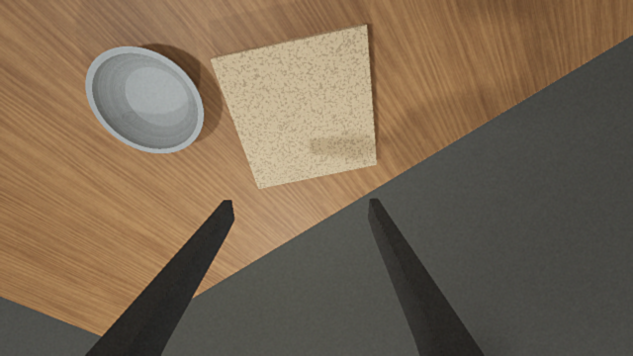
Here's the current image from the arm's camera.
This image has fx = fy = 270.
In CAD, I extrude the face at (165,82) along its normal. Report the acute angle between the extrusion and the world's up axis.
0°
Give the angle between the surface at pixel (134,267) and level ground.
0°
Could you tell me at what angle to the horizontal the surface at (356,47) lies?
0°
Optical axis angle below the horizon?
57°
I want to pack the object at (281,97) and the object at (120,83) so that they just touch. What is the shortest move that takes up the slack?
2 cm
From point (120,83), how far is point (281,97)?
15 cm
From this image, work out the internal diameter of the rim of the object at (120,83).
8 cm
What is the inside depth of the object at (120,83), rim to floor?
2 cm
